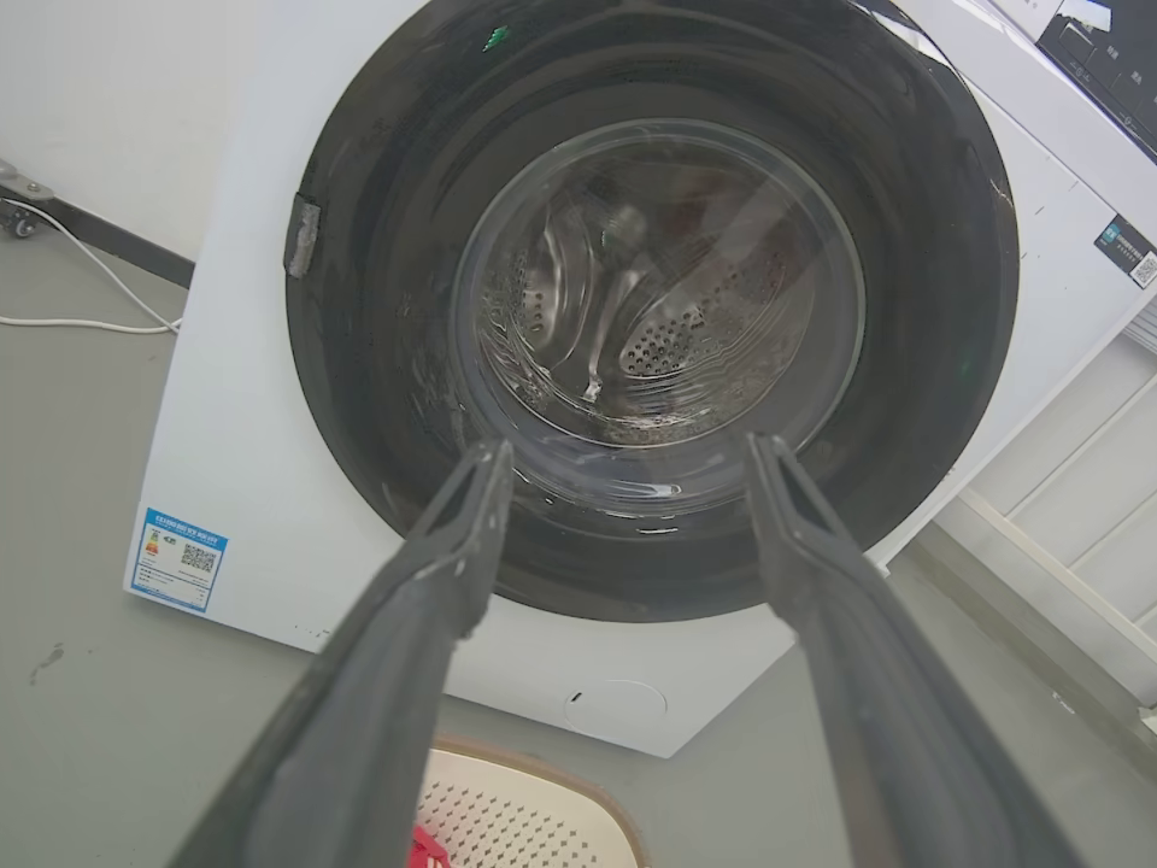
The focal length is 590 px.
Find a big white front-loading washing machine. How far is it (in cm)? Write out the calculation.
Pixel: (618, 230)
Endpoints: (217, 195), (1037, 408)
Span in pixels = √((1037 - 217)² + (408 - 195)²) = 847 px
Real span ≈ 61.9 cm
Distance from the camera = focal length × real span / span in pixels = 590 × 61.9 / 847 = 43.1 cm
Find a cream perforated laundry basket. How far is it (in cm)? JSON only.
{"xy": [511, 811], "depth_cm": 50.2}
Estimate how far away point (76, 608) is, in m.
0.526
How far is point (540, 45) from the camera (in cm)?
32.3
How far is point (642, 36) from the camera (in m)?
0.323
